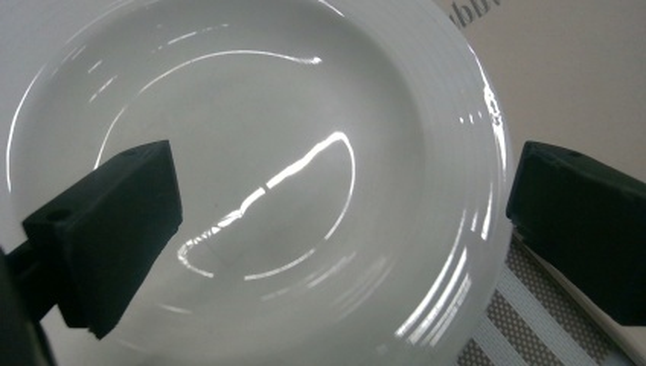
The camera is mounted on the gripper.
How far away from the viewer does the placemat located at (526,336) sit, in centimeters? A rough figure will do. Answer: 14
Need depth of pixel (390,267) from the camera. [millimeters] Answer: 117
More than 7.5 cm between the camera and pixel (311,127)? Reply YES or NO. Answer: YES
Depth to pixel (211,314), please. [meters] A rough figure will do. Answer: 0.12
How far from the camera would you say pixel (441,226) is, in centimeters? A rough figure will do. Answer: 12
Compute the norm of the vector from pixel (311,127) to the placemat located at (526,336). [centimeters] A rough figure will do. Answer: 13
